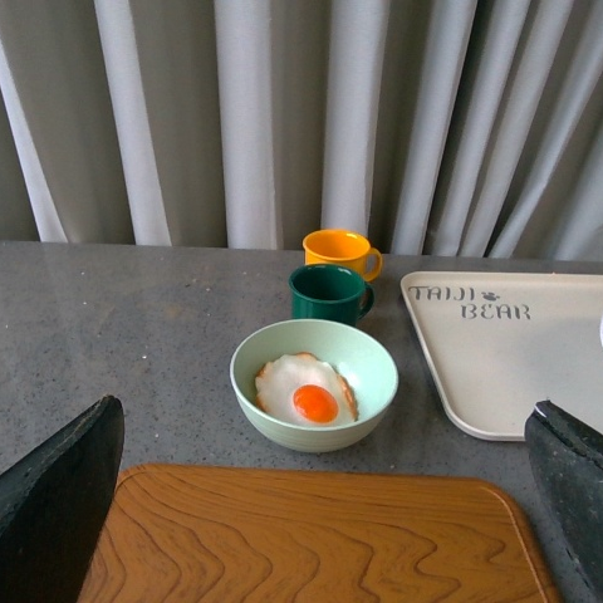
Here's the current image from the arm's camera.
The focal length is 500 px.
<question>Would a 280 mm advance of the TCP along its approach vector fall short of the wooden board at [191, 533]?
1. Yes 2. No</question>
<answer>2</answer>
<question>how far forward along the gripper's axis is the pale green bowl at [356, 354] relative to the finger tips
1. 282 mm 2. 564 mm</question>
<answer>1</answer>
<question>Relative to the TCP, is the wooden board at [191, 533] off to the right?
1. Yes 2. No</question>
<answer>2</answer>
